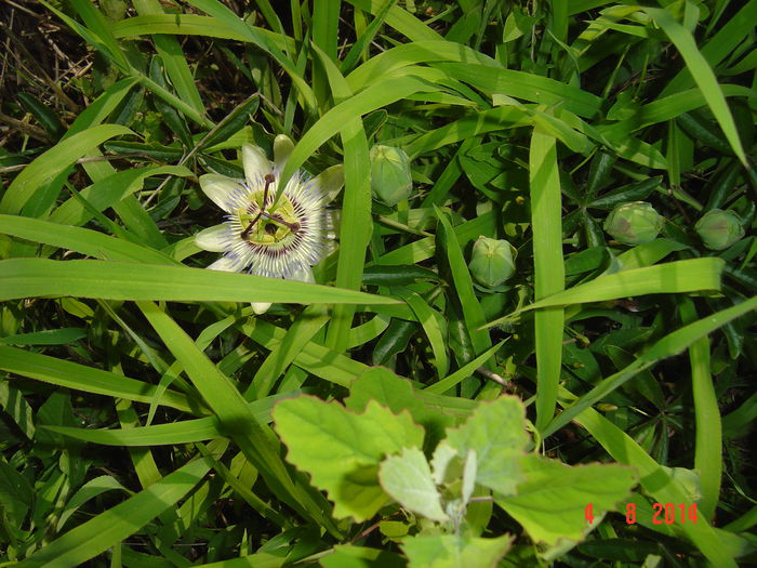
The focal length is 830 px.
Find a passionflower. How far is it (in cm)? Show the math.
Position in the image: (268, 222)
Endpoints: (236, 272), (292, 144)
Size in pixels = √((292 − 236)² + (272 − 144)²) = 140 px
True size ≈ 7.8 cm
Distance from the camera = focal length × true size ÷ size in pixels = 830 × 7.8 ÷ 140 = 46.2 cm
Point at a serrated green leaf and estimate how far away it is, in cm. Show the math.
Position in the image: (344, 449)
Endpoints: (274, 412), (377, 466)
Size in pixels = √((377 − 274)² + (466 − 412)²) = 116 px
True size ≈ 4.3 cm
Distance from the camera = focal length × true size ÷ size in pixels = 830 × 4.3 ÷ 116 = 30.8 cm
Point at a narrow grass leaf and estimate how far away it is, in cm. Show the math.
Position in the image: (546, 268)
Endpoints: (544, 132), (546, 424)
Size in pixels = √((546 − 544)² + (424 − 132)²) = 292 px
True size ≈ 14.8 cm
Distance from the camera = focal length × true size ÷ size in pixels = 830 × 14.8 ÷ 292 = 42.1 cm
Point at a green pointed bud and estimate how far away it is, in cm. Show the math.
Position in the image: (390, 174)
Endpoints: (385, 146), (395, 205)
Size in pixels = √((395 − 385)² + (205 − 146)²) = 60 px
True size ≈ 3.0 cm
Distance from the camera = focal length × true size ÷ size in pixels = 830 × 3.0 ÷ 60 = 41.5 cm
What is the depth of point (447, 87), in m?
0.453
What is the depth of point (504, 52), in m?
0.477
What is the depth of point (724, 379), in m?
0.458
